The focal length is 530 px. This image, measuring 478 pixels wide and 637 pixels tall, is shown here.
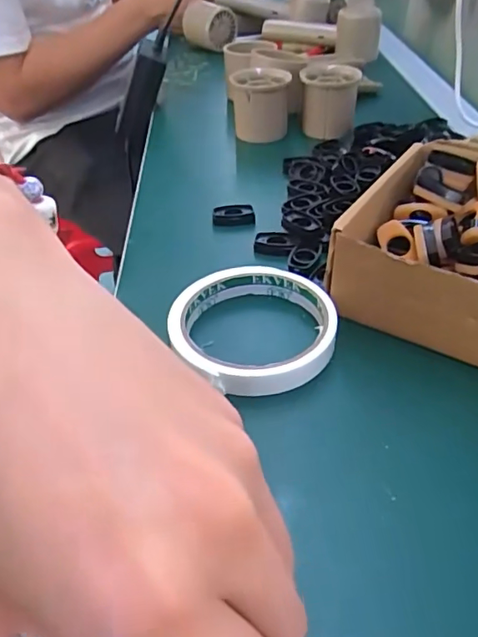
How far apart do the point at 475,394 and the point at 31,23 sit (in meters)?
0.805

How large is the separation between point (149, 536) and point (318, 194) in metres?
0.352

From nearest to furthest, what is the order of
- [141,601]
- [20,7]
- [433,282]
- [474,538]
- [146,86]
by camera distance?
[141,601] < [474,538] < [433,282] < [146,86] < [20,7]

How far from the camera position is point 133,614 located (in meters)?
0.091

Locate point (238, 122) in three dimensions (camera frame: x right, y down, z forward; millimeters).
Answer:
(0, -187, 509)

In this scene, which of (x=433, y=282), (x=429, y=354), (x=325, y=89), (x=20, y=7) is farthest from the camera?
(x=20, y=7)

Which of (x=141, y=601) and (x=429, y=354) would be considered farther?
(x=429, y=354)

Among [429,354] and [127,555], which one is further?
[429,354]

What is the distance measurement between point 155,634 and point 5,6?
32.48 inches

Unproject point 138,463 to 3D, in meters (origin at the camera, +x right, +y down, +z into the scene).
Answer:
(-0.020, 0.028, 0.103)

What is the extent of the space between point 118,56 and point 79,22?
68mm

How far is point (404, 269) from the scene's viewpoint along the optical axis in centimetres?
26.0

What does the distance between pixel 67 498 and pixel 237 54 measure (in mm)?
540

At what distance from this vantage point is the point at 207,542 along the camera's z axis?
0.331 feet

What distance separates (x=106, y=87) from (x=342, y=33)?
0.386 m

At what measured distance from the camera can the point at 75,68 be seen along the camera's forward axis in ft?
2.717

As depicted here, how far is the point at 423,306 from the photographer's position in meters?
0.267

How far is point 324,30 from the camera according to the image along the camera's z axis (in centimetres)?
68.6

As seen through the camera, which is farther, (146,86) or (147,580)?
(146,86)

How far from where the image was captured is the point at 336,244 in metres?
0.284

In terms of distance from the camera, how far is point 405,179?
0.338 m

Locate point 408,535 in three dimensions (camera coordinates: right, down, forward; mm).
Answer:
(69, 88, 210)

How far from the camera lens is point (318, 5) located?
723mm
